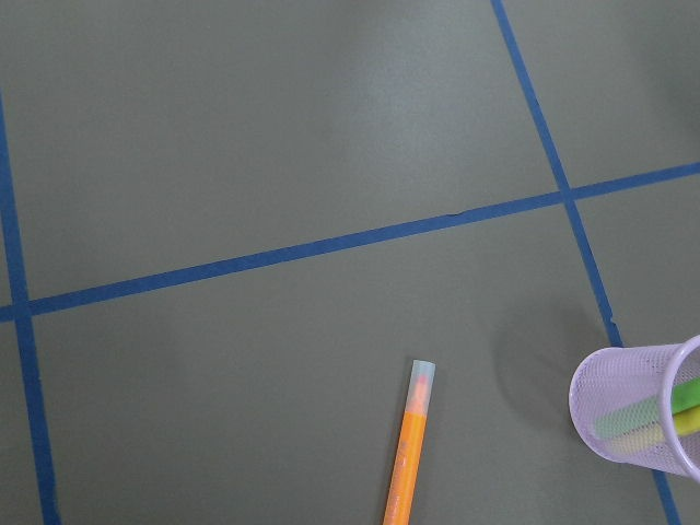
Which of these two is further from the camera: the surface at 208,161, the surface at 14,370?
a) the surface at 208,161 b) the surface at 14,370
Answer: a
What's the depth of the surface at 20,246 in this frame?
a) 335 mm b) 488 mm
Answer: a
Between the surface at 500,400 and the surface at 176,381, how far is it?
a) 380 mm b) 642 mm c) 225 mm
Answer: c
From where this photo was taken, how far away is the surface at 365,416?
a) 149 mm b) 97 mm c) 227 mm d) 348 mm
Answer: d
What depth would a depth sensor at the camera report for the surface at 176,381?
a) 86 mm b) 170 mm c) 333 mm d) 44 mm
Answer: c
What's the spatial distance between the surface at 208,161 and the surface at 407,471?
a) 255 mm b) 154 mm
Answer: a
Find the depth of the surface at 407,471.
a) 522 mm b) 332 mm c) 818 mm d) 212 mm
Answer: b
Please tell me the depth of the surface at 500,400 as seen from the camera.
a) 1176 mm b) 655 mm c) 365 mm d) 2110 mm
Answer: c
